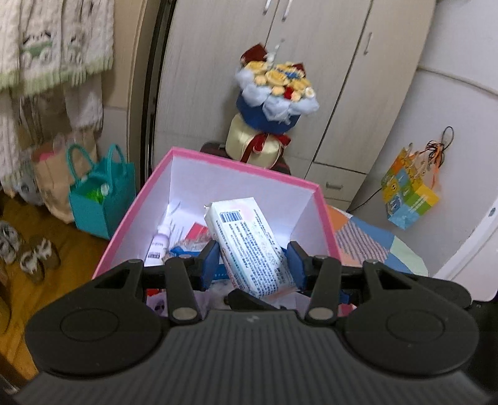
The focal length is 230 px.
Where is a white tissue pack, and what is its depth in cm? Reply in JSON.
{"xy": [249, 246], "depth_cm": 15.2}
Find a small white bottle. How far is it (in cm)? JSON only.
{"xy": [160, 241], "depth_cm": 26.9}
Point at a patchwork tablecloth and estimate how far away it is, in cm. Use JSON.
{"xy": [367, 240], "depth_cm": 43.8}
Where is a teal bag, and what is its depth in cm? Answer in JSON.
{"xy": [100, 193], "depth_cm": 76.5}
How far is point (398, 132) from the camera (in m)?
0.927
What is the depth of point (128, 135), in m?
0.964
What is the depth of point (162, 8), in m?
0.683
